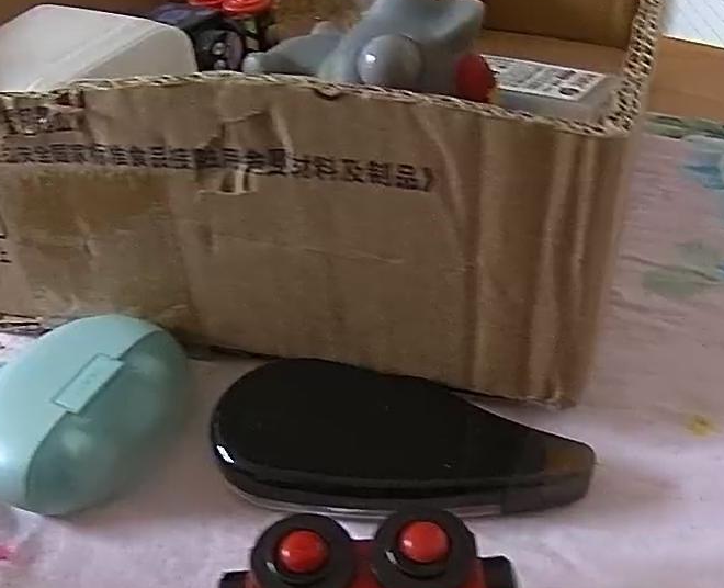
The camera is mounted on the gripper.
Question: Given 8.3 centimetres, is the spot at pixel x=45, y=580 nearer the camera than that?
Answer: No.

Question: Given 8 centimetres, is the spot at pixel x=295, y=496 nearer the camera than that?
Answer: No.

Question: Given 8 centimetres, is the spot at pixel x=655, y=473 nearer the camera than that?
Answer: No.

